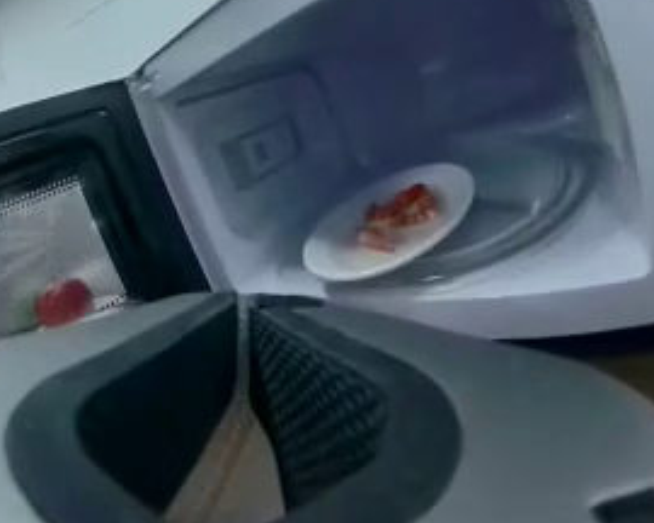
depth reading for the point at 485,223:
0.245 m.
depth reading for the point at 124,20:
1.755 m.
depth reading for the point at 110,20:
1.754 m.
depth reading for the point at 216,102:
0.288 m.
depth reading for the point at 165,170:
0.258 m.
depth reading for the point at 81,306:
0.241 m.
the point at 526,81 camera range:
0.327 m.
